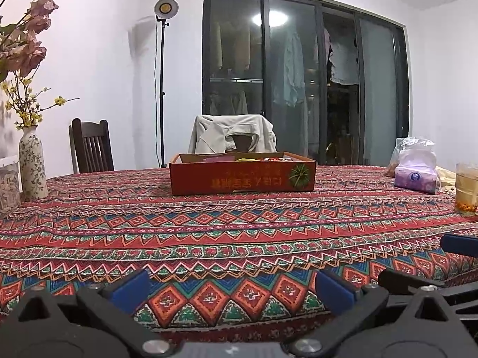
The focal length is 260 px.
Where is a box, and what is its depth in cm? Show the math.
Location: (193, 177)
Edges: (170, 174), (315, 170)
Size in the image = sqrt((315 - 170)^2 + (174 - 170)^2) = 145 px
Actual size ≈ 31.9 cm
Depth = focal length * actual size / size in the image = 260 * 31.9 / 145 = 57.2 cm
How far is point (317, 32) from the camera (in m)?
2.066
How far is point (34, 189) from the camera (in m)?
0.506
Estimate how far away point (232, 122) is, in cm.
152.1
